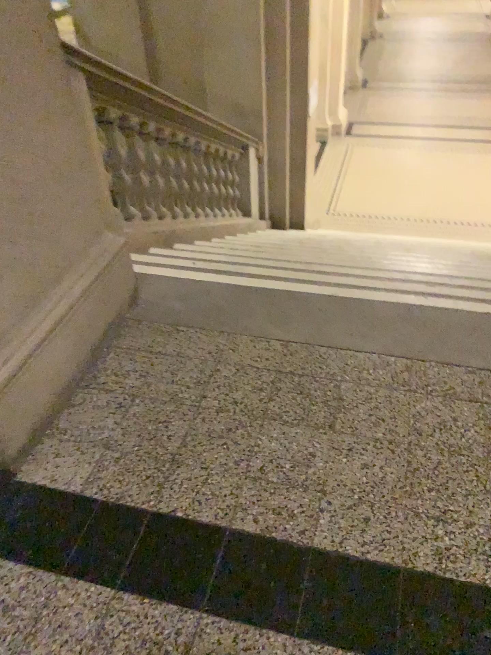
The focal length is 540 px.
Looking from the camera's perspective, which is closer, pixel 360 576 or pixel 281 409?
pixel 360 576

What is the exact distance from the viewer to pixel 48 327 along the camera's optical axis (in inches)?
60.9

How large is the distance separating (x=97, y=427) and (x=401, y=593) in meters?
0.91

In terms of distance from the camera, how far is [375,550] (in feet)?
4.10

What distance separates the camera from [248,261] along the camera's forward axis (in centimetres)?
261

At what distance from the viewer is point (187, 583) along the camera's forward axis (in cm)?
121

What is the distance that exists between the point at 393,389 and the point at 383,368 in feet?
0.32

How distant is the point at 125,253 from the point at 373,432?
1.10 metres

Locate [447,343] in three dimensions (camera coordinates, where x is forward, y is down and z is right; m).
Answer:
(1.80, 0.07, 0.67)

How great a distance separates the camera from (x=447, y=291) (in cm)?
235

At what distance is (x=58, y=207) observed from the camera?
1.56m

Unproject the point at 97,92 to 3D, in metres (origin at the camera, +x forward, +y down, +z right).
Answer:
(2.44, -1.03, -0.66)

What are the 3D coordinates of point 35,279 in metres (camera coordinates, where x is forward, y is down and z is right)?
(1.49, -0.11, -0.57)

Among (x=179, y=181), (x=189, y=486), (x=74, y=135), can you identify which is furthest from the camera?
(x=179, y=181)

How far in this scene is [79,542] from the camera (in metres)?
1.30

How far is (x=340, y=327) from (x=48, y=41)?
48.3 inches

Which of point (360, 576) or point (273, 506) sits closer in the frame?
point (360, 576)

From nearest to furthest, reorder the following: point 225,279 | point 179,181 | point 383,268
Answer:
point 225,279
point 383,268
point 179,181

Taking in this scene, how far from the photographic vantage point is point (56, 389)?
1.60m

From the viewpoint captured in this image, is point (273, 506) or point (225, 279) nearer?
point (273, 506)

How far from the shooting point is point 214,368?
5.77 feet

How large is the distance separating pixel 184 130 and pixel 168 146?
24 cm

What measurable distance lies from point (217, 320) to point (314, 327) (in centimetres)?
34
